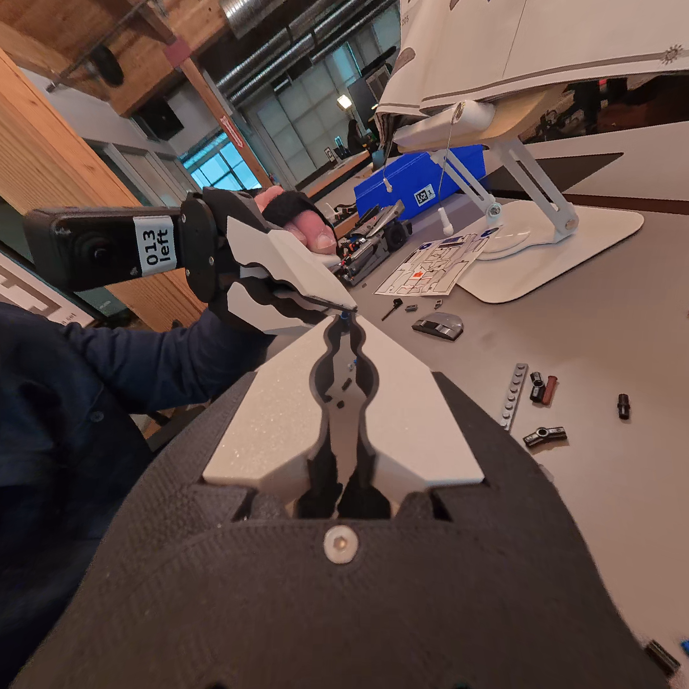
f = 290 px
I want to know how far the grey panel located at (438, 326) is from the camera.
Roughly 31.9 cm.
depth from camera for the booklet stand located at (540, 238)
Estimated at 33.9 cm.
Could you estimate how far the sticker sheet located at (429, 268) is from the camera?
It's 44.5 cm away.
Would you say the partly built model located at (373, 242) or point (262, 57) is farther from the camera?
That's point (262, 57).
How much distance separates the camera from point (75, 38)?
The camera is 321.6 cm from point (75, 38).
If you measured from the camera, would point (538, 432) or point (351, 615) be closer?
I'd say point (351, 615).
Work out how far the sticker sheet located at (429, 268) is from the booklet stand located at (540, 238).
Around 14.6 cm, point to point.
